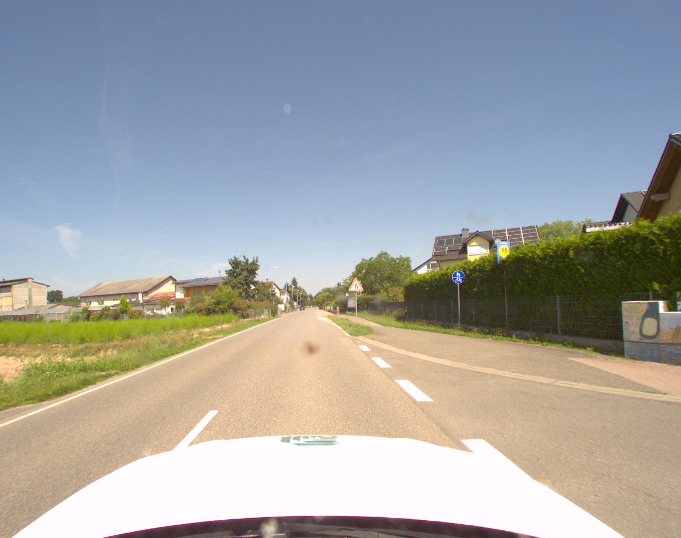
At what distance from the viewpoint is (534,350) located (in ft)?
34.6

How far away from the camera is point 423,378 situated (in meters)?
7.09

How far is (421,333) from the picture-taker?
17.4m

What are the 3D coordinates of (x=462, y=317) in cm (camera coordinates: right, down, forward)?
(587, 239, 1787)

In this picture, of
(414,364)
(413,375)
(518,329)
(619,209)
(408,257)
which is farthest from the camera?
(408,257)

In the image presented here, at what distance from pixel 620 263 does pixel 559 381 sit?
4.86 meters

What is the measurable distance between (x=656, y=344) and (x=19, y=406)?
13.4m

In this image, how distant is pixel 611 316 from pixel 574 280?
1426 millimetres

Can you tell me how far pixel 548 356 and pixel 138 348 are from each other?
13.3m

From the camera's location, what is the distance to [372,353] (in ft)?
35.1

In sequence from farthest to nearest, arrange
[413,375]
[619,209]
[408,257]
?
1. [408,257]
2. [619,209]
3. [413,375]

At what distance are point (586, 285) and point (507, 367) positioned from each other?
4.46m

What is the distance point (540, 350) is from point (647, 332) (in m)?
2.28

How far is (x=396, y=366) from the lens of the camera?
334 inches

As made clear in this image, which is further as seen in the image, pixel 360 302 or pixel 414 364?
pixel 360 302

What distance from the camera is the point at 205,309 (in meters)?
45.4

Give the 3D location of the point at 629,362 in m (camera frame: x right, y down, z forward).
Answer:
(6.63, 2.17, 8.76)

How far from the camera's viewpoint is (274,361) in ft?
30.4

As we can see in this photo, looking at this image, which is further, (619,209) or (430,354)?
(619,209)

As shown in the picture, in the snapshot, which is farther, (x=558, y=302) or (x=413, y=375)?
(x=558, y=302)

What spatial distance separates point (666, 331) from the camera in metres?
8.78

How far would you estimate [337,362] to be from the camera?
30.0 feet

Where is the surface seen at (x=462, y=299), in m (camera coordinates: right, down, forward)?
(5.82, 1.52, 17.90)
